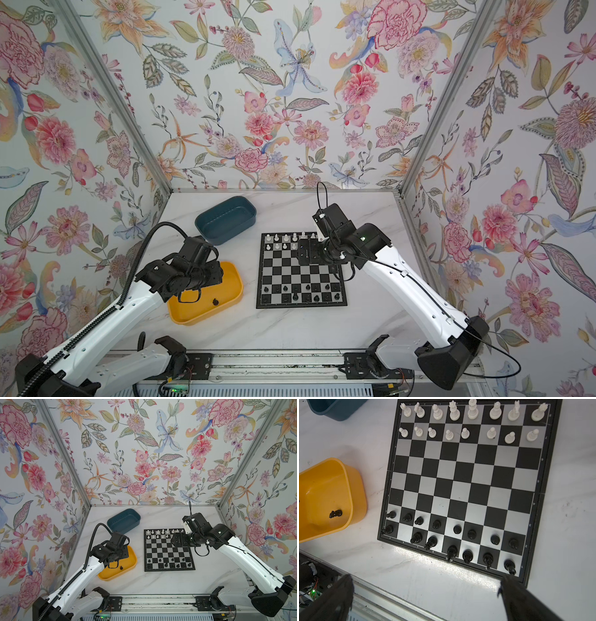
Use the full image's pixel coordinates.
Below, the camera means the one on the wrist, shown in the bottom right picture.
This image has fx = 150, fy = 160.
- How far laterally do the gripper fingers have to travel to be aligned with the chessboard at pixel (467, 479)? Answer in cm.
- Right: 8.7 cm.
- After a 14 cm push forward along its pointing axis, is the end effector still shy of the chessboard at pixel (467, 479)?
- Yep.
